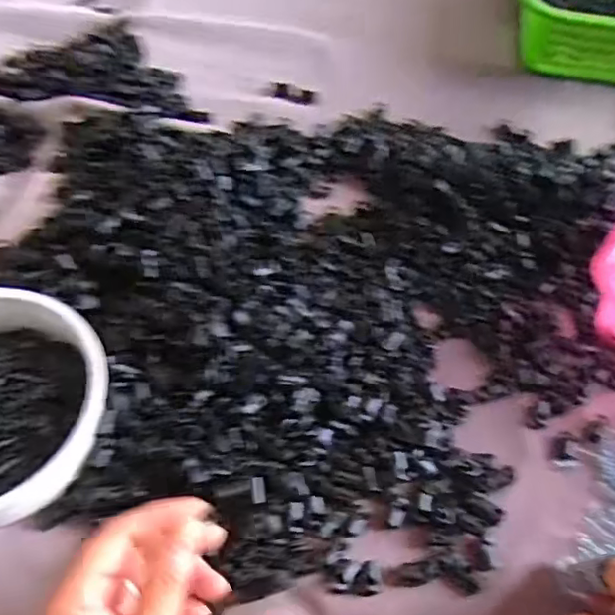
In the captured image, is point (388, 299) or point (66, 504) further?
point (388, 299)

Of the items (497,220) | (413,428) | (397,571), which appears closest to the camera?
(397,571)

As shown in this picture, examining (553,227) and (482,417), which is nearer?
(482,417)

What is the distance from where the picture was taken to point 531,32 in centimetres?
64.3

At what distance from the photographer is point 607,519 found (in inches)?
14.60

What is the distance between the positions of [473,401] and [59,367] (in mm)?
299

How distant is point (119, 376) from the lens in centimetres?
40.7

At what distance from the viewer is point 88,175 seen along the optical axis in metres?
0.527

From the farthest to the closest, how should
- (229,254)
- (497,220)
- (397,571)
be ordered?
1. (497,220)
2. (229,254)
3. (397,571)

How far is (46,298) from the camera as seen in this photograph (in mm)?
430

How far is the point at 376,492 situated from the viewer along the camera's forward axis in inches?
14.85

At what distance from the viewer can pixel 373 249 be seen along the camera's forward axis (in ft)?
1.625

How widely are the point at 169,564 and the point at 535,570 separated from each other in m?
0.228

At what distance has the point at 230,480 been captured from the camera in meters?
0.365

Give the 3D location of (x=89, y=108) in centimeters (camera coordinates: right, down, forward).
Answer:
(-20.2, -18.1, 60.9)

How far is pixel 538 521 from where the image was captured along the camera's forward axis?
0.371 meters

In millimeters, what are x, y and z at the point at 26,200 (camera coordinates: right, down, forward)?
(-240, -87, 549)

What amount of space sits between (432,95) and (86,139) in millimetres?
358

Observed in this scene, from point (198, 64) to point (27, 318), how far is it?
41.5 centimetres

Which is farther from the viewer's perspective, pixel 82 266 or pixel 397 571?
pixel 82 266

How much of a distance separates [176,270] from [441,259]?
0.212 m

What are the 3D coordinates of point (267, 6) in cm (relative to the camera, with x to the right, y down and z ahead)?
(-4.2, -34.2, 74.9)
